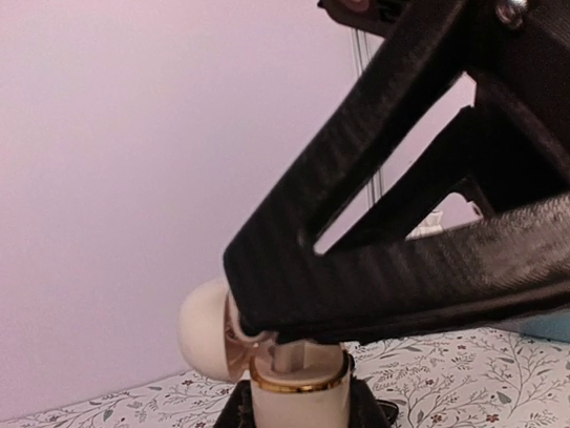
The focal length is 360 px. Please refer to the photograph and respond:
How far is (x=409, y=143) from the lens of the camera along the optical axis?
2.531 ft

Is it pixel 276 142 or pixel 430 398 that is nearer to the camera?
pixel 430 398

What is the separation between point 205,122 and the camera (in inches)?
23.90

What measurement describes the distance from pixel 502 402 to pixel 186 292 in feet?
1.729

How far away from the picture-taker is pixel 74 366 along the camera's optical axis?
47.3 cm

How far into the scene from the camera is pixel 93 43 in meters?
0.479

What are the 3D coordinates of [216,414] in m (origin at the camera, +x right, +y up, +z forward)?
(-0.101, -0.288, 0.455)

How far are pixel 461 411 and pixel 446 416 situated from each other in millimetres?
24

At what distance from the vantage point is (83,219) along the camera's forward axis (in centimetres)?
49.0

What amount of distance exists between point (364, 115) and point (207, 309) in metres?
0.047

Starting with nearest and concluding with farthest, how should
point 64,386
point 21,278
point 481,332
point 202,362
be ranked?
point 202,362 < point 21,278 < point 64,386 < point 481,332

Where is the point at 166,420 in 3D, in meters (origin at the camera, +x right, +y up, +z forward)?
(-0.175, -0.297, 0.443)

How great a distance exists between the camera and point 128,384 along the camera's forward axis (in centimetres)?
52.8

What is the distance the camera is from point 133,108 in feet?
1.736

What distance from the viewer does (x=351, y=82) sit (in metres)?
0.824

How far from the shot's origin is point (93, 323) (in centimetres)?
49.9

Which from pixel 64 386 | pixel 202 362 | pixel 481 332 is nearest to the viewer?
pixel 202 362

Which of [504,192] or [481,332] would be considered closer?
[504,192]

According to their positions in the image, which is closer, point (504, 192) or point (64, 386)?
point (504, 192)

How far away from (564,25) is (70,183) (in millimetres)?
572

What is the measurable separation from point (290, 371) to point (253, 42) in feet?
2.293

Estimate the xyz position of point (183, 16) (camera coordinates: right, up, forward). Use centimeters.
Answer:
(-18.7, 35.5, 56.4)

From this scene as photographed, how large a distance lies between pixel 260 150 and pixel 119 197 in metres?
0.281
